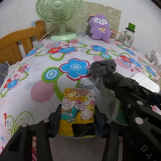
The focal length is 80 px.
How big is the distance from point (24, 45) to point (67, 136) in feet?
2.34

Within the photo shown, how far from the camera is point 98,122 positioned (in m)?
0.08

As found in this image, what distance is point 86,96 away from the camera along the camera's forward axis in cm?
11.1

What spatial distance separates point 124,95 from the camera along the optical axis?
8.4cm

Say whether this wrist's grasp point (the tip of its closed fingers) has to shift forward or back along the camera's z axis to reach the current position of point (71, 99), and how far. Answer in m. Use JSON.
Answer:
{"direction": "back", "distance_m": 0.021}

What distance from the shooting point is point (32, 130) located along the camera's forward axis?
0.183ft

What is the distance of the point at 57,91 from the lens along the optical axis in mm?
147

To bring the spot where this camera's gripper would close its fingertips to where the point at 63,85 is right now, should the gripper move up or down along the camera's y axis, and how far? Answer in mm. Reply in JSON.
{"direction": "up", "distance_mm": 34}

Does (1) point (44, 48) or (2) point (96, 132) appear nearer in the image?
(2) point (96, 132)

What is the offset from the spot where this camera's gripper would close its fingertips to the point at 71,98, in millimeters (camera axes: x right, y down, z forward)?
(-7, -20, -20)

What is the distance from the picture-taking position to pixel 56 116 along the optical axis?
0.08m

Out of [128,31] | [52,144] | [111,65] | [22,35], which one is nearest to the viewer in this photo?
[52,144]

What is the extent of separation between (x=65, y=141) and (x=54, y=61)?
209 millimetres

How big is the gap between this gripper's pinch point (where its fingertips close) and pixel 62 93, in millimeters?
39

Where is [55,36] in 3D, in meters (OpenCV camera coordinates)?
(-0.137, -0.255, 0.371)

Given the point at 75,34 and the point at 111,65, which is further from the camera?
the point at 75,34

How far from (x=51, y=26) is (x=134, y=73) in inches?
23.21

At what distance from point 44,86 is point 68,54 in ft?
0.50

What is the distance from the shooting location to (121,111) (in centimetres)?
12.4

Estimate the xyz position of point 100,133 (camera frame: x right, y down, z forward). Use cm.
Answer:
(2.2, 5.4, 6.3)

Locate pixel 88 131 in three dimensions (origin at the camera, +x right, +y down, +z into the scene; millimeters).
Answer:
(11, 62, 78)

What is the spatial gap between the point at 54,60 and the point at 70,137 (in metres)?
0.21

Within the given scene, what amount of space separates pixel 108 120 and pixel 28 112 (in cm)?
13.5

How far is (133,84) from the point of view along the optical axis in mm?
87

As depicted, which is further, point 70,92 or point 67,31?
point 67,31

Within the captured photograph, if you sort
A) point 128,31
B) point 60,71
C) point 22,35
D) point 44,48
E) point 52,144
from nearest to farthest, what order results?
1. point 52,144
2. point 60,71
3. point 44,48
4. point 128,31
5. point 22,35

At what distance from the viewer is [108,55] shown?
10.80 inches
